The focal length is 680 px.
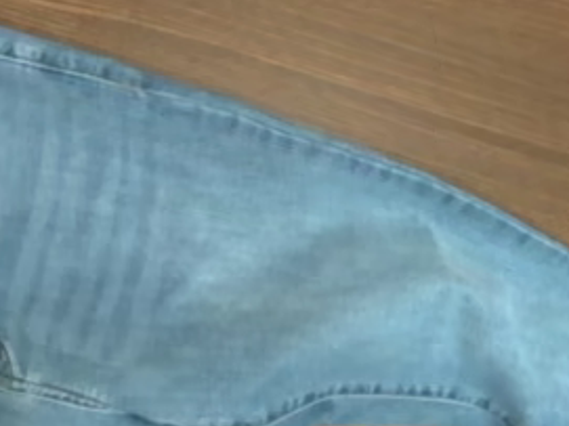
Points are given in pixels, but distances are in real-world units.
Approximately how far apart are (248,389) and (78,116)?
20.8cm

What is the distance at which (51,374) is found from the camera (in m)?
0.397

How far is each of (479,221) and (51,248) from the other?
30.5 centimetres

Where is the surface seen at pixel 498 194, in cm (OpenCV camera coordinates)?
(15.3, -1.3, 53.4)

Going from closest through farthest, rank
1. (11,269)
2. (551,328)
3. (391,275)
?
(11,269), (391,275), (551,328)

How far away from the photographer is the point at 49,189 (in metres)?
0.415

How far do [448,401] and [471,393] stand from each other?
0.019 m

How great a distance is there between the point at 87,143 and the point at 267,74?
0.446ft

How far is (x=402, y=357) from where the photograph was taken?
1.586 feet

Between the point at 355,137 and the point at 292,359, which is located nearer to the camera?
the point at 292,359

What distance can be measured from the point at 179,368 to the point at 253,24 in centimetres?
24.1

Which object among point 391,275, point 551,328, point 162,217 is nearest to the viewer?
point 162,217

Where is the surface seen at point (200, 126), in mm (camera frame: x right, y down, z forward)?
(-57, -57, 458)

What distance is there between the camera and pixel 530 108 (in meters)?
0.556

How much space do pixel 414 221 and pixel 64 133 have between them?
0.250 m

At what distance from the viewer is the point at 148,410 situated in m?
0.414

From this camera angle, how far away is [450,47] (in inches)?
21.26

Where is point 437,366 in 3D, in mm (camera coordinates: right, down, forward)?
(104, 107, 492)

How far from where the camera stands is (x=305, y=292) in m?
0.466

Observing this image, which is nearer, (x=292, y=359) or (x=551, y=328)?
(x=292, y=359)

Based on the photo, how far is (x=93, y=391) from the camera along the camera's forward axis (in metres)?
0.404

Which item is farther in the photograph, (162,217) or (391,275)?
(391,275)

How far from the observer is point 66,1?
44.0 cm
